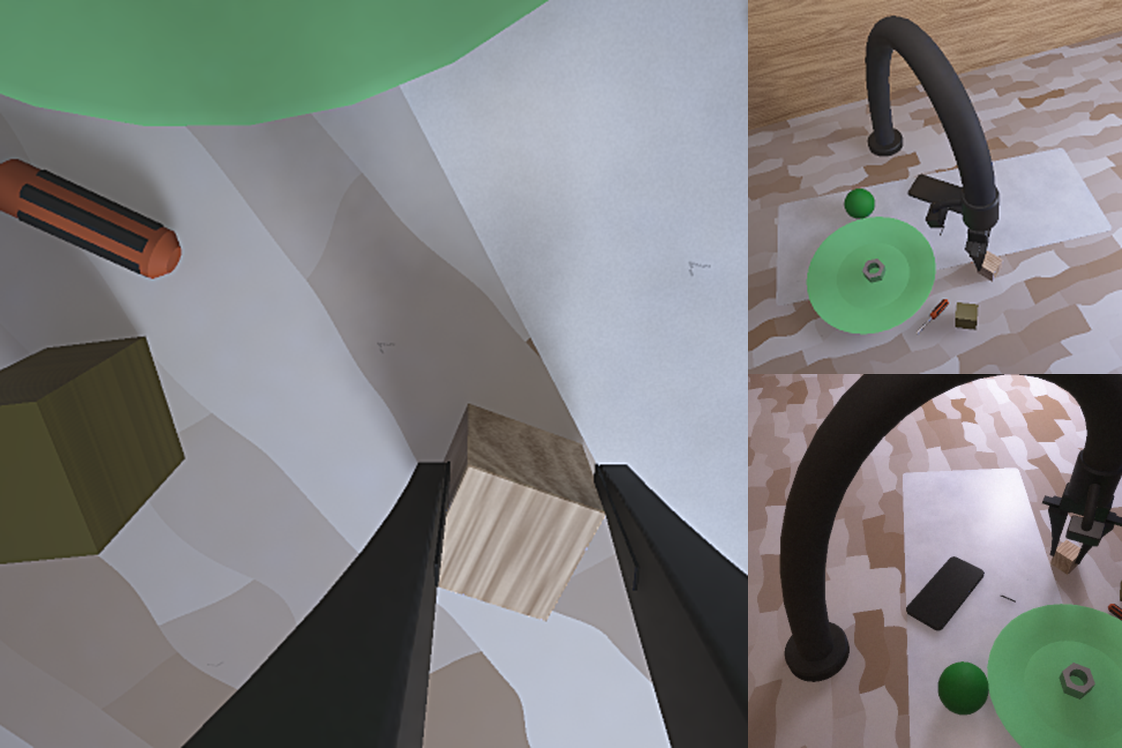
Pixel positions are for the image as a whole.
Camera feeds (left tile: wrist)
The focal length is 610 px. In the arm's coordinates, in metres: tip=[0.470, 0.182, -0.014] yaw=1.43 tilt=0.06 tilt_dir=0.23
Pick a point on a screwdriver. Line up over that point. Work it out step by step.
Screwdriver: at (77, 215)
Going straight down, the gripper lands at: (513, 419)
Gap right in the picture ≈ -0.105 m
Gap up in the picture ≈ 0.059 m
Picture right, in the arm's axes = (cos(yaw), sin(yaw)) = (cos(1.43), sin(1.43)) = (0.140, 0.990)
Picture up, in the arm's axes = (-sin(yaw), cos(yaw)) = (-0.990, 0.140)
Move = gap right × picture right + gap up × picture up = -0.105 × (0.140, 0.990) + 0.059 × (-0.990, 0.140) = (-0.073, -0.096) m
Target = tip + move = (0.470, 0.182) + (-0.073, -0.096) = (0.397, 0.086) m
Length of the move = √((-0.073)² + (-0.096)²) = 0.121 m
Lined up before moving (within 0.02 m)? 0.121 ≥ 0.02, so no
